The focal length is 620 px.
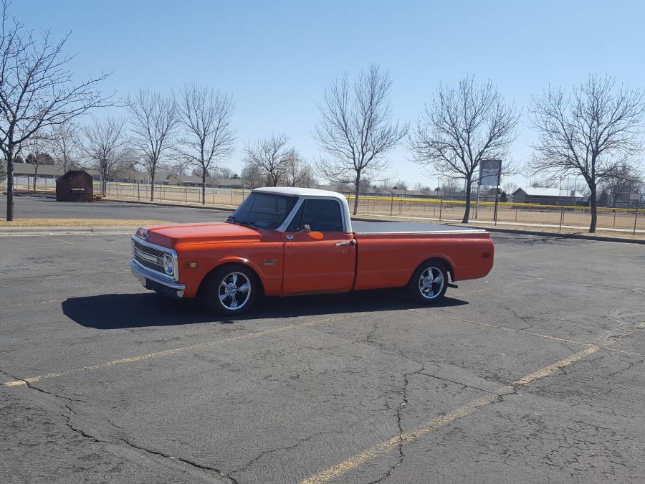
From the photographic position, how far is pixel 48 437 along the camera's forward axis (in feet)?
13.9

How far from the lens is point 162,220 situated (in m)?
26.0

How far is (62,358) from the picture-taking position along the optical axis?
19.6ft

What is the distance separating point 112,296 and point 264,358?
12.2 feet

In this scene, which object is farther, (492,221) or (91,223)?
(492,221)

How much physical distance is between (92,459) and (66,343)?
2.88 metres

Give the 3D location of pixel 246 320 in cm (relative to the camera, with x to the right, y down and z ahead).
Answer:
(-98, 100, 790)

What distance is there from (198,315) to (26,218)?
57.5 feet

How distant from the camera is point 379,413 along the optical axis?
496 cm

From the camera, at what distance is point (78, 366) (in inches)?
227

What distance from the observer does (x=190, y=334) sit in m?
7.09

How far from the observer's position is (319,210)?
8.67 metres

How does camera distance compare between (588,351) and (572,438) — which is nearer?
(572,438)

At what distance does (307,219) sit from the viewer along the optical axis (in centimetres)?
853

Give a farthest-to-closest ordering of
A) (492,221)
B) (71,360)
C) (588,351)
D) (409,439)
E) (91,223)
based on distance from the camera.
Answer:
1. (492,221)
2. (91,223)
3. (588,351)
4. (71,360)
5. (409,439)

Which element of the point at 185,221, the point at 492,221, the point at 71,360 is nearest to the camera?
the point at 71,360

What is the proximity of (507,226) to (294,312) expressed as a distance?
25988 millimetres

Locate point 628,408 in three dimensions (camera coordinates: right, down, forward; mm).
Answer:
(2646, 1440, 5314)

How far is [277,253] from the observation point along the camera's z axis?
8071 millimetres

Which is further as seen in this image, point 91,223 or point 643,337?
point 91,223

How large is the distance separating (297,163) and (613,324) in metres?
50.2

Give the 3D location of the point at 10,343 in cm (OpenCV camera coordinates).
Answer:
(-321, 105, 640)

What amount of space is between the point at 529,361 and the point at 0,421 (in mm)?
5067
